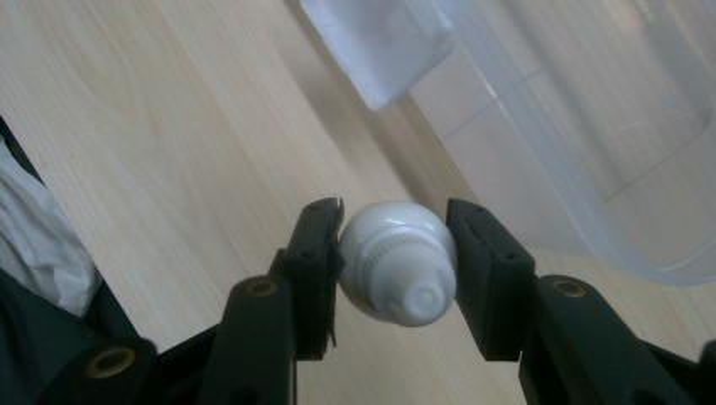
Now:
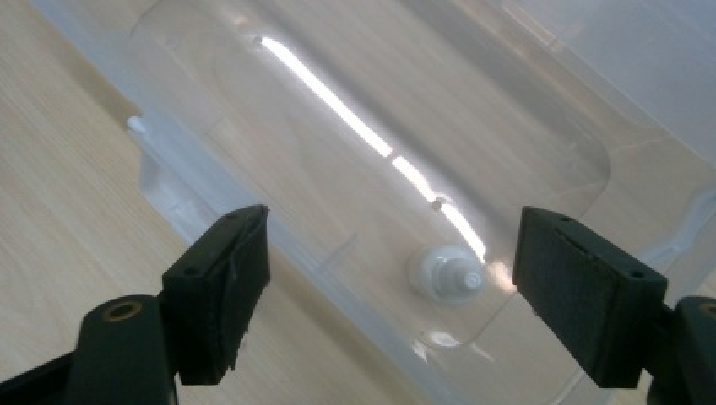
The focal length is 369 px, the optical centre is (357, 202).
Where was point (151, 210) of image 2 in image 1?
[268, 41]
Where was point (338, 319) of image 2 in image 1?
[429, 193]
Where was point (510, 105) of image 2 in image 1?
[636, 35]
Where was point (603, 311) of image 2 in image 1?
on the gripper
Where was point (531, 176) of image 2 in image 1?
[636, 107]
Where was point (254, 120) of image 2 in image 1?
out of view
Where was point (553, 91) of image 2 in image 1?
[679, 33]
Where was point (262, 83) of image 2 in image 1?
out of view
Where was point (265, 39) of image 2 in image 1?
out of view
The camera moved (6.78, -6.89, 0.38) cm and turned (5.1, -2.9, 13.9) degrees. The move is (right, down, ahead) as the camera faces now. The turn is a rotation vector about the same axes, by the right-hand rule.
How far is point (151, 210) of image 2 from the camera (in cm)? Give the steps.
In image 1: (268, 41)
Lens distortion: small
Without the rotation = (268, 41) rotated by (-5.1, 2.9, -13.9) degrees = (259, 103)
Parallax in x = 259 − 151 = 108 px
Pixels from centre = 259 − 357 = -98 px
Depth = (focal length × move right − pixels from centre × move ahead) ÷ parallax = (369 × 6.78 − (-98) × 0.38) ÷ 108 = (2501.82 − (-37.24)) ÷ 108 = 2539.06 ÷ 108 = 23.5 cm
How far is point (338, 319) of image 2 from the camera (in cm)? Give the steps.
In image 1: (429, 193)
Lens distortion: small
Without the rotation = (429, 193) rotated by (-5.1, 2.9, -13.9) degrees = (448, 206)
Parallax in y = 206 − 319 = -113 px
Pixels from centre = 206 − 202 = 4 px
Depth = (focal length × move down − pixels from centre × move ahead) ÷ parallax = (369 × (-6.89) − 4 × 0.38) ÷ (-113) = (-2542.41 − 1.52) ÷ (-113) = -2543.93 ÷ (-113) = 22.5 cm
